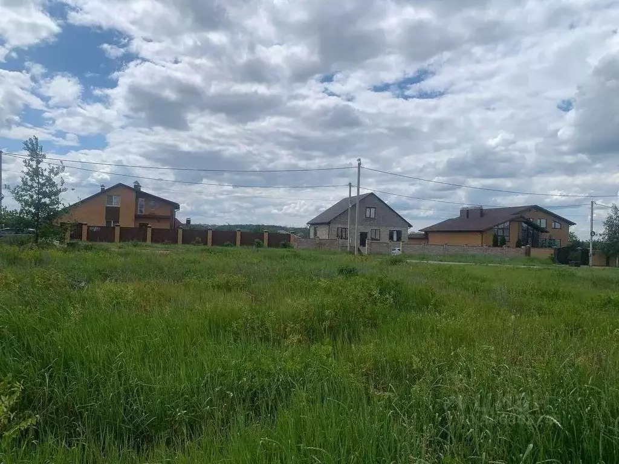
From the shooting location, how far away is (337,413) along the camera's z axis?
3.26 m

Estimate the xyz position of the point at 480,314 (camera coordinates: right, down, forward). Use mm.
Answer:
(3113, 1499, 7480)

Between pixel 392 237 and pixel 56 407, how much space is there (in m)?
52.4

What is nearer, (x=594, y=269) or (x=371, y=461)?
(x=371, y=461)

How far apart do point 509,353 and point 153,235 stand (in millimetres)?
37898

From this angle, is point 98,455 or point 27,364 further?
point 27,364

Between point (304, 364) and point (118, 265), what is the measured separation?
34.7ft

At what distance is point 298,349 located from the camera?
5062 mm

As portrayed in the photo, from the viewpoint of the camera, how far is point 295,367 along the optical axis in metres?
4.19

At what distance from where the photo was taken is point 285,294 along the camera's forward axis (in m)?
8.77

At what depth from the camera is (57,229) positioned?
65.7 feet

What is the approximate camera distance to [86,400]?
3840 mm

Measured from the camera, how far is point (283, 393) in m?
3.86

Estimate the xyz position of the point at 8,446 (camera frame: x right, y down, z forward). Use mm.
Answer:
(-2232, 1591, 3057)

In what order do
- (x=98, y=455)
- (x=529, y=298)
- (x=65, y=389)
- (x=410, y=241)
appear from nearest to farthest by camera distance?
(x=98, y=455) → (x=65, y=389) → (x=529, y=298) → (x=410, y=241)

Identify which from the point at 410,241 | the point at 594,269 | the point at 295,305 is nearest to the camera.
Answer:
the point at 295,305

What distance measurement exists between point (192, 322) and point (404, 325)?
317 cm

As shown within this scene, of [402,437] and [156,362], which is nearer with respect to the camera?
[402,437]

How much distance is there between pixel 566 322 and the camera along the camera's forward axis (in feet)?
23.8

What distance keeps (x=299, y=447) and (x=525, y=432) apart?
5.02 ft

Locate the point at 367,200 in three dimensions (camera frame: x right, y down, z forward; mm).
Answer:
(7527, -4059, 53688)

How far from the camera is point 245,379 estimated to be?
3.97 metres

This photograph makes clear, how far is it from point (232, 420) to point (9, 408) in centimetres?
189
